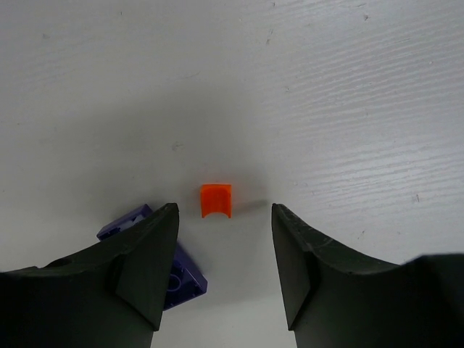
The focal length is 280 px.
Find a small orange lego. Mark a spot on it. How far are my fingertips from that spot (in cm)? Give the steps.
Where the fingertips would meet: at (222, 209), depth ≈ 14.9 cm
Small orange lego: at (214, 195), depth ≈ 15.2 cm
Forward = object depth - fingertip depth = 15.2 - 14.9 = 0.3 cm
Right of the fingertips ≈ -0.4 cm
Down from the fingertips ≈ -0.7 cm
Total distance = sqrt(forward^2 + right^2 + down^2) = sqrt(0.3^2 + (-0.4)^2 + (-0.7)^2) = 0.9 cm
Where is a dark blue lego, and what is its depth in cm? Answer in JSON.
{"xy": [187, 284], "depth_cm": 16.9}
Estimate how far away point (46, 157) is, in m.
0.15
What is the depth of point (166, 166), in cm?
15.0
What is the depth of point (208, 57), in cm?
12.9
